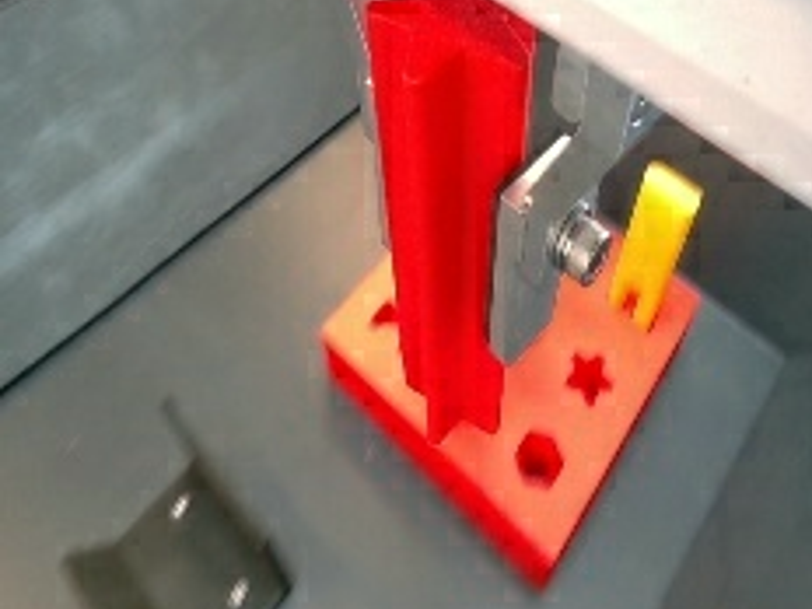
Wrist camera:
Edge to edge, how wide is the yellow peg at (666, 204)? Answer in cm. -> roughly 3.7 centimeters
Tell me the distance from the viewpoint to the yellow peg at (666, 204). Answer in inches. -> roughly 15.0 inches
